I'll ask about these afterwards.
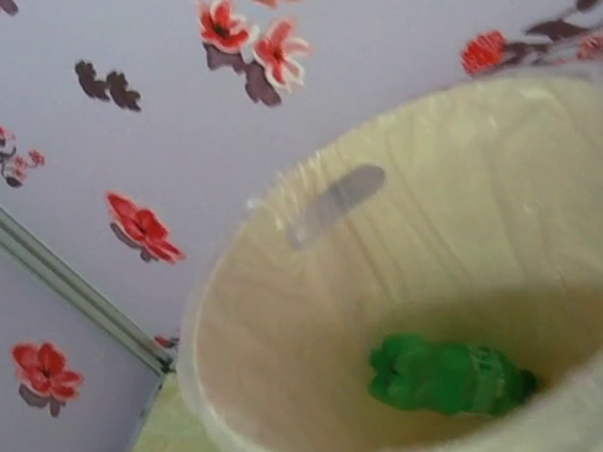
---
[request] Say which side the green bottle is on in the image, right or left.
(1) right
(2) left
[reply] 1
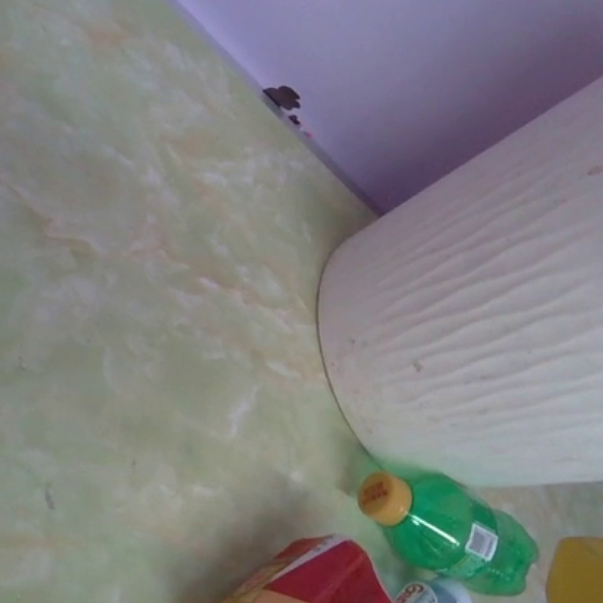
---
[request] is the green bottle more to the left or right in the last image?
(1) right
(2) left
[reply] 1
